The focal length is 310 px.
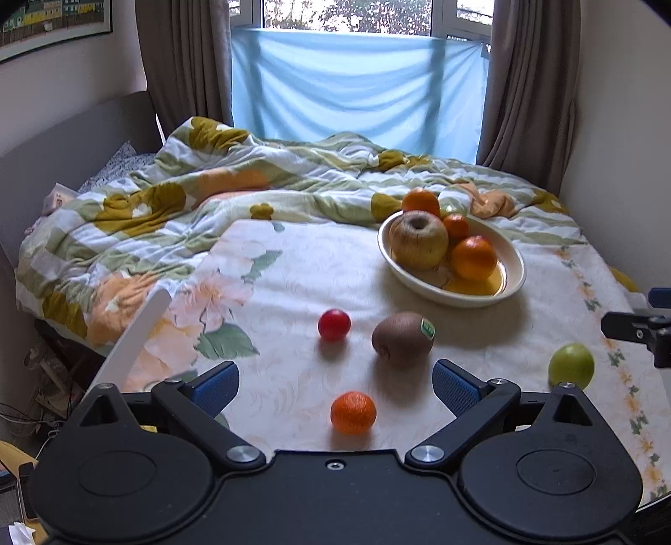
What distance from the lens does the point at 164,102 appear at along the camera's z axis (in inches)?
47.55

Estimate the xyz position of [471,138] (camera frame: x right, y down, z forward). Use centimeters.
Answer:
(70.0, -79.8, 136.4)

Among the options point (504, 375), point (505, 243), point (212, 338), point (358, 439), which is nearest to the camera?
point (358, 439)

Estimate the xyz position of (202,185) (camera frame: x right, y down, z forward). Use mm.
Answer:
(-416, -338, 876)

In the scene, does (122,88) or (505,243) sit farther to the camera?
(122,88)

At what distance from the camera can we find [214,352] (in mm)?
288

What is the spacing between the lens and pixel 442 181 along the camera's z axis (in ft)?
3.24

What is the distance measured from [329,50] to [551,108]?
108.2 cm

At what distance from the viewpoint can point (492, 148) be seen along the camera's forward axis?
4.075ft

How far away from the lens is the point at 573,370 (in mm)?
228

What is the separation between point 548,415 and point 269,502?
0.08 metres

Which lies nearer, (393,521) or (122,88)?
(393,521)

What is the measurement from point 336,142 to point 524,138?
2.928ft

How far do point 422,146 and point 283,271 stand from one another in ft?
4.51

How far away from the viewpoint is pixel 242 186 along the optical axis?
90.0 cm

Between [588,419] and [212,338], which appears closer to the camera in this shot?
[588,419]

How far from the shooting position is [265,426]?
9.23 inches

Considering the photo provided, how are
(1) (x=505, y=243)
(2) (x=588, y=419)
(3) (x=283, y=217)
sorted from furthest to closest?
1. (3) (x=283, y=217)
2. (1) (x=505, y=243)
3. (2) (x=588, y=419)

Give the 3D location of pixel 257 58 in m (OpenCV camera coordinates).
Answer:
(-0.394, -1.186, 1.213)

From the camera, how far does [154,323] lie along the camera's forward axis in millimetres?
296

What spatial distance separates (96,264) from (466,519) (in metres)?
0.93

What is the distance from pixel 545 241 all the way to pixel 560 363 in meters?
0.70

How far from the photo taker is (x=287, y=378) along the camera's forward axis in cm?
27.0
